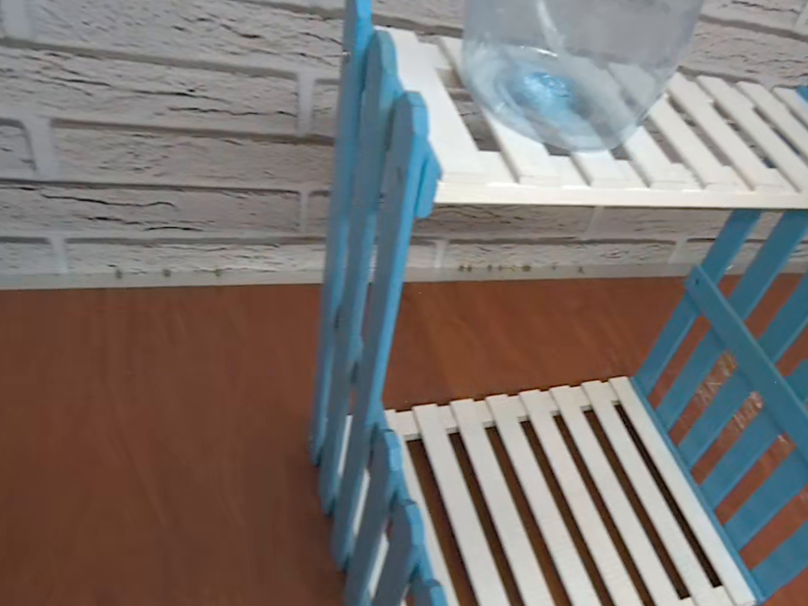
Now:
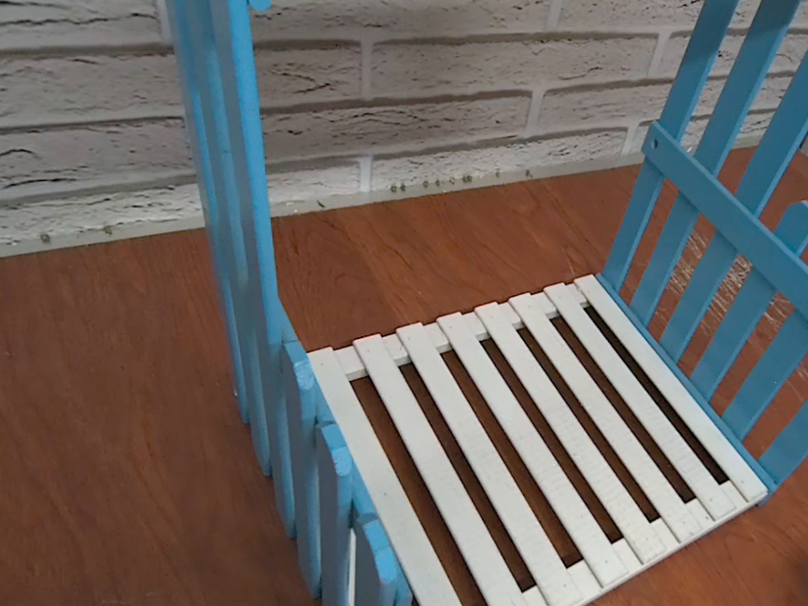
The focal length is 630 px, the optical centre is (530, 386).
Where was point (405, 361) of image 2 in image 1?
[454, 431]
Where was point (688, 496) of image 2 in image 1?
[684, 593]
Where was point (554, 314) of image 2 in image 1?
[587, 407]
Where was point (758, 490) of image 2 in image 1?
[747, 599]
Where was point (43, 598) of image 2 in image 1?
[135, 588]
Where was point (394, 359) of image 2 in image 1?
[445, 427]
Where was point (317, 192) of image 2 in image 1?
hidden
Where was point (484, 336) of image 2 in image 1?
[524, 418]
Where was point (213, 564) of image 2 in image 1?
[273, 583]
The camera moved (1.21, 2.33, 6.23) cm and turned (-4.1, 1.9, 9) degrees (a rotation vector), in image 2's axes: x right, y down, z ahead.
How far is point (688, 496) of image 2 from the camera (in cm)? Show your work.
Same point in image 1: (684, 593)
Lens distortion: small, but non-square pixels can throw off triangulation
Depth ≈ 41.4 cm
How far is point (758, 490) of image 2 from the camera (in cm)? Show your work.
Same point in image 1: (747, 599)
Lens distortion: small, but non-square pixels can throw off triangulation
Depth ≈ 41.8 cm
